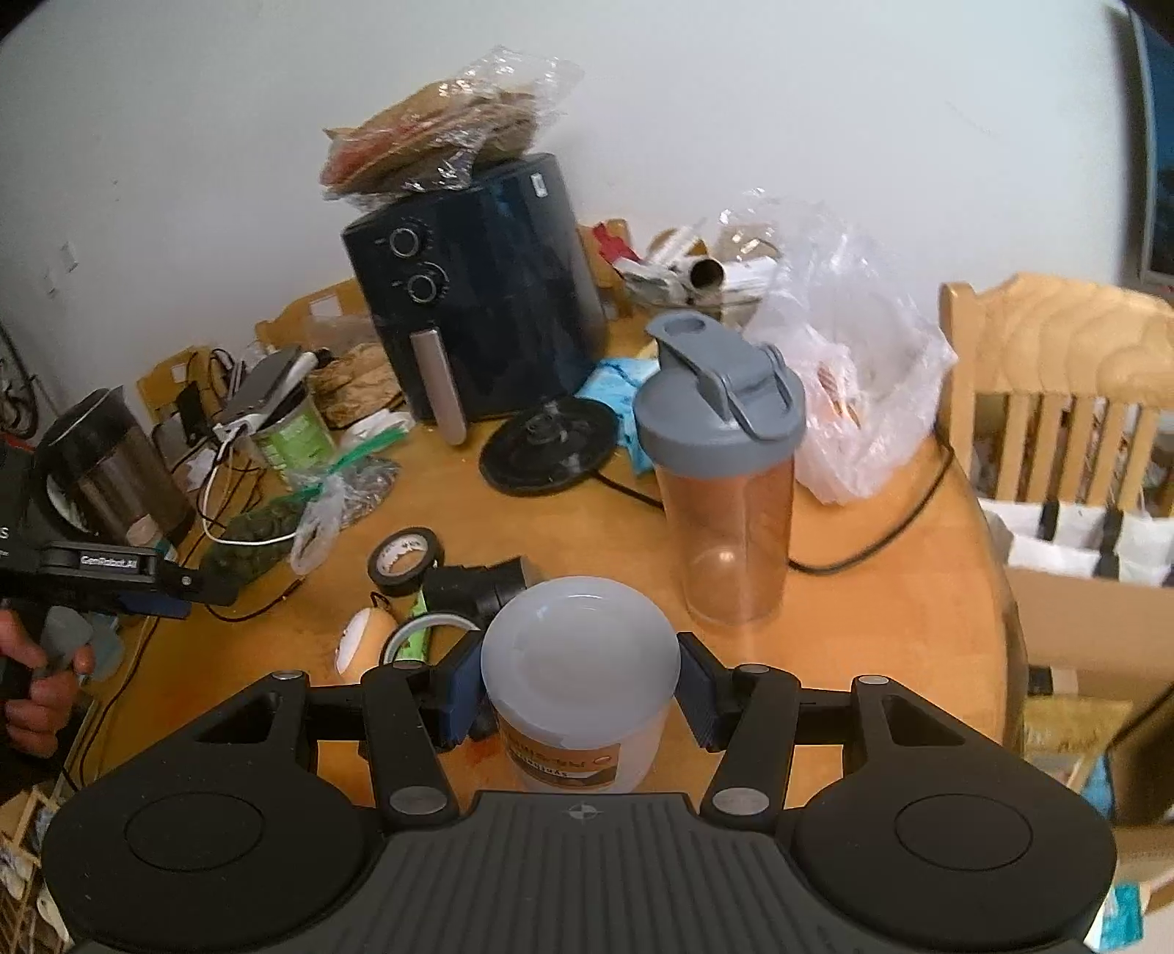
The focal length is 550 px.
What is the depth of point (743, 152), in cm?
64.8
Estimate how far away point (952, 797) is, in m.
0.050
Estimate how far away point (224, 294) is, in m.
1.013
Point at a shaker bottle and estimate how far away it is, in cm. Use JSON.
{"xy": [719, 415], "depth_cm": 24.6}
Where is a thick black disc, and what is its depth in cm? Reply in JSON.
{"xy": [548, 448], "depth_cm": 54.8}
